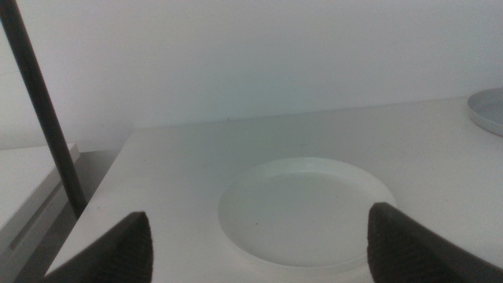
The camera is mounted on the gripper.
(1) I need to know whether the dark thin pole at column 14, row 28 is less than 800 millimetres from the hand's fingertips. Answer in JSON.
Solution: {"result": true}
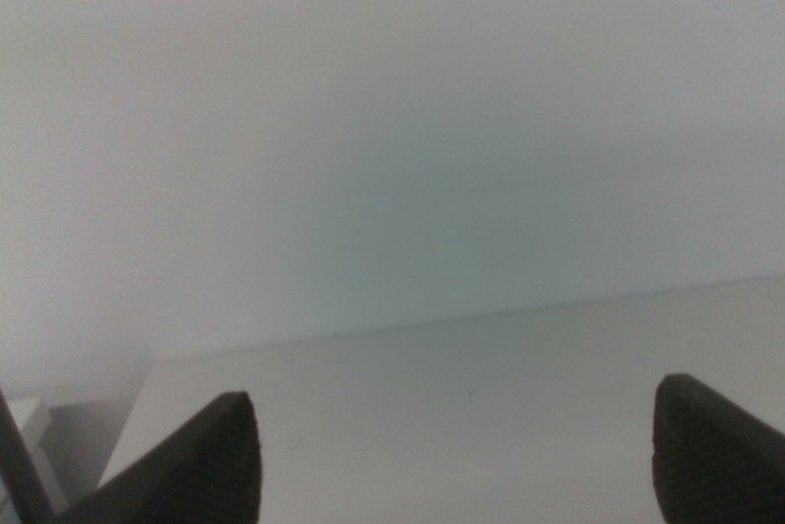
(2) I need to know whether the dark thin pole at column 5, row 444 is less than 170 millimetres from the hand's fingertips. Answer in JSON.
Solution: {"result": false}
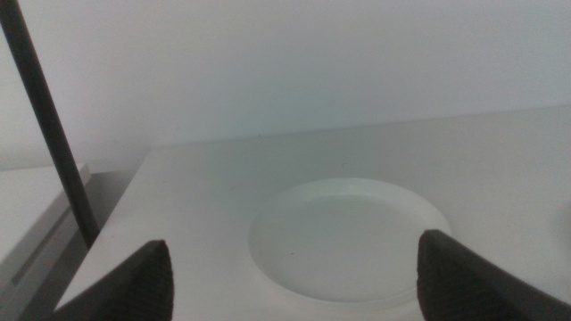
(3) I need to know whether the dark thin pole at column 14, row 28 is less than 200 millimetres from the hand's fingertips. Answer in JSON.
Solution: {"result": false}
